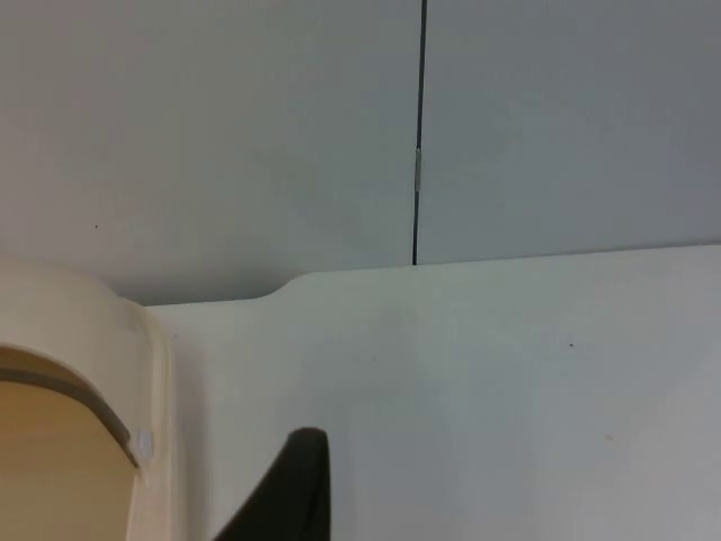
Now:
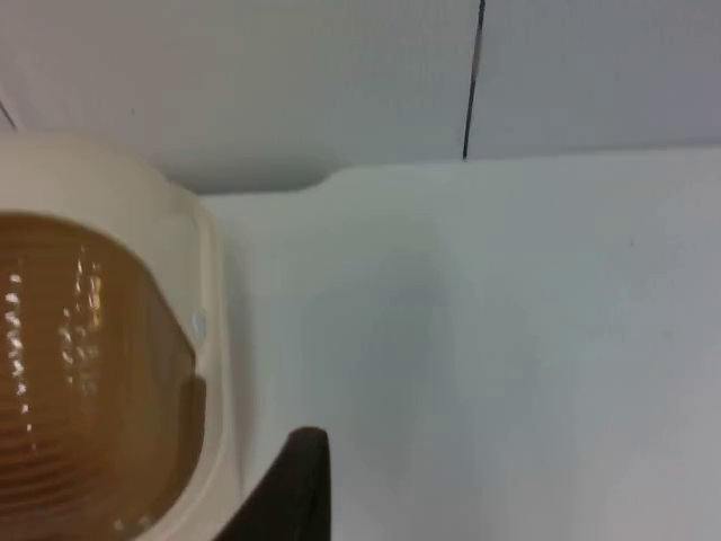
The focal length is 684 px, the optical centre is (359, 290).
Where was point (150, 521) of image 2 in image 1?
out of view
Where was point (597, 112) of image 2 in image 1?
[535, 219]
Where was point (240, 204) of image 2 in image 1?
[198, 314]
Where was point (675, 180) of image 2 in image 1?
[613, 281]
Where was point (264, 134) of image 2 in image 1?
[221, 247]
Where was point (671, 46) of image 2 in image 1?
[597, 160]
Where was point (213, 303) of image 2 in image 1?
[162, 420]
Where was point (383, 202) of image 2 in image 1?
[338, 307]
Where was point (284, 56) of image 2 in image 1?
[238, 177]
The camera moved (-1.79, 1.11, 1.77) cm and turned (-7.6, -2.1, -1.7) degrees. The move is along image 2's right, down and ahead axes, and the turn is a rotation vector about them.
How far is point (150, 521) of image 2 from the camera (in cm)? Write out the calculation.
In image 1: out of view, so can't triangulate
Estimated depth ~ 33.6 cm
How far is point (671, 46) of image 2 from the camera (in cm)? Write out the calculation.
In image 1: (597, 160)
Lens distortion: small
With the camera's turn undone = (597, 160) rotated by (7.6, 2.1, 1.7) degrees = (640, 68)
Parallax in x = 640 - 671 = -31 px
Pixels from centre = 640 - 359 = 281 px
Depth = (focal length * move right - pixels from centre * move ahead) / parallax = (684 * (-1.79) - 281 * 1.77) / (-31) = (-1224.36 - 497.37) / (-31) = -1721.73 / (-31) = 55.5 cm
